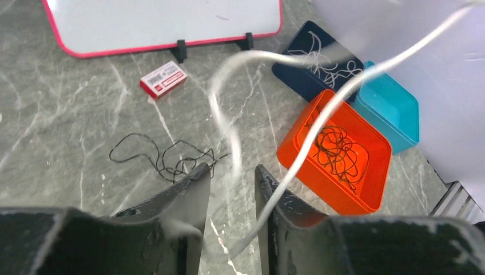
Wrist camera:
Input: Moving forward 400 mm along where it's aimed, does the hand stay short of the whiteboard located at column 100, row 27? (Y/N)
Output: N
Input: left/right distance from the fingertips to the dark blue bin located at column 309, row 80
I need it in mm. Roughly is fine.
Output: Right: 140 mm
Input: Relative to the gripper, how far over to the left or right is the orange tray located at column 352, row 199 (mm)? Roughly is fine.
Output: Right: 182 mm
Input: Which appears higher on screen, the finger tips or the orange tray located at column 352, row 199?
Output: The finger tips
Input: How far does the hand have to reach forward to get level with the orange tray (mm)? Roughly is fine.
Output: 94 mm
